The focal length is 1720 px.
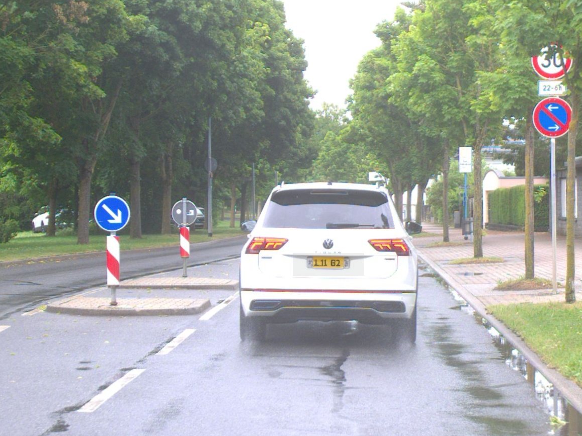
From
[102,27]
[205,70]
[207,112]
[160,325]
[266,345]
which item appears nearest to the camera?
[266,345]

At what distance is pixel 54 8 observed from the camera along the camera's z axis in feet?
145

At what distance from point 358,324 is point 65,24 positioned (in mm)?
25892

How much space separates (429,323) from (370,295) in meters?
0.71

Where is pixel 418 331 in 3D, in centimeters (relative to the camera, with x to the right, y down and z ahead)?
(124, 110, 1675)

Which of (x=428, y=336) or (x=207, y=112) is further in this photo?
(x=207, y=112)

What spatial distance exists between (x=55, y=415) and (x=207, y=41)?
130 ft

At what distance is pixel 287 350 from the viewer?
16583 mm

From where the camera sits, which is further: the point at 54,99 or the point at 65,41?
the point at 54,99

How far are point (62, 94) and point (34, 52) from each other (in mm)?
10435

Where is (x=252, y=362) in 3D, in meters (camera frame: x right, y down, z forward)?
(-0.36, 1.36, 16.27)

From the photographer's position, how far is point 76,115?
5093 cm

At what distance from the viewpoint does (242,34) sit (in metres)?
51.0

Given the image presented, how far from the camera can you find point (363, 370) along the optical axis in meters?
14.8

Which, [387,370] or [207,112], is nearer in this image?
[387,370]

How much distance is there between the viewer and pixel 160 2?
48.3m

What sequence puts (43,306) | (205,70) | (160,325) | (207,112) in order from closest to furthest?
1. (160,325)
2. (43,306)
3. (205,70)
4. (207,112)

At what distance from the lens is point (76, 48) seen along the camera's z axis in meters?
48.1

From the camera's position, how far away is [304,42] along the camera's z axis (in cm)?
7992

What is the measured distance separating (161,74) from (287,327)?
111 ft

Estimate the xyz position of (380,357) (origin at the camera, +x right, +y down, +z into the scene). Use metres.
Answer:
(0.84, 1.31, 16.29)

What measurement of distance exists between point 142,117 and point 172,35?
13796 millimetres

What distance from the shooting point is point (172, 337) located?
17.8 m
